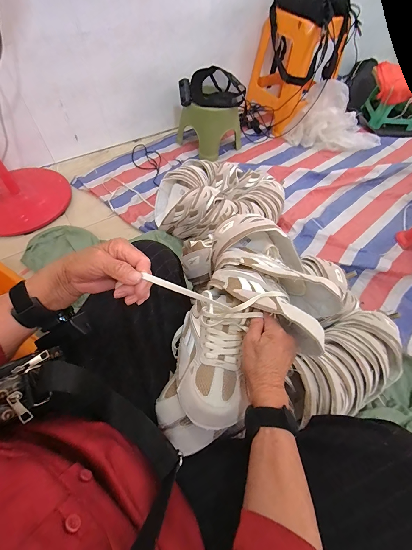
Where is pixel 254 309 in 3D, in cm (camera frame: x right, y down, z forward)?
(7.6, 5.3, 40.5)

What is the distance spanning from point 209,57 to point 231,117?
447 mm

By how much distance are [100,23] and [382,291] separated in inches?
63.26

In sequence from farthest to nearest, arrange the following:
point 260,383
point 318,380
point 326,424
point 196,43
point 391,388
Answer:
point 196,43
point 391,388
point 318,380
point 326,424
point 260,383

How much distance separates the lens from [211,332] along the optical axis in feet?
1.364

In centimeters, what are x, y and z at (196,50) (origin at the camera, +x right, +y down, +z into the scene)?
(-5.0, -117.0, 135.4)

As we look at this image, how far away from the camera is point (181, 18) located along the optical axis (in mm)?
1262

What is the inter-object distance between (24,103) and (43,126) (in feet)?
0.362

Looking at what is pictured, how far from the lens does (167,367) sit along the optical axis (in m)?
0.447

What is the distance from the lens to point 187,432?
379mm

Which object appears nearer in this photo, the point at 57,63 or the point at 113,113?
the point at 57,63

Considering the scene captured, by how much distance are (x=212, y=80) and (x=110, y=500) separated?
1.498 metres

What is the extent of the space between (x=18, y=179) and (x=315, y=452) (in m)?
1.545

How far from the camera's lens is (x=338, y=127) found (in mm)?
1426

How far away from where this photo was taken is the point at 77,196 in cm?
121.3

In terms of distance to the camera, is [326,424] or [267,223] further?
[267,223]

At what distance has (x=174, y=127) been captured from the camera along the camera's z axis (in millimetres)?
1517

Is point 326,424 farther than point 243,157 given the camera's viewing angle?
No

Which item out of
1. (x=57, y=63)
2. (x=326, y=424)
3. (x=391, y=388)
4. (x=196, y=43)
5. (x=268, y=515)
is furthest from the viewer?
(x=196, y=43)

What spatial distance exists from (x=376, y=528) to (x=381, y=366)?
47.6 centimetres

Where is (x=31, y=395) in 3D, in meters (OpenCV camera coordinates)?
(-0.180, 0.125, 0.268)

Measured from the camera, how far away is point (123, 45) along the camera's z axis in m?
1.233

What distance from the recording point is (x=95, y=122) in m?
1.359
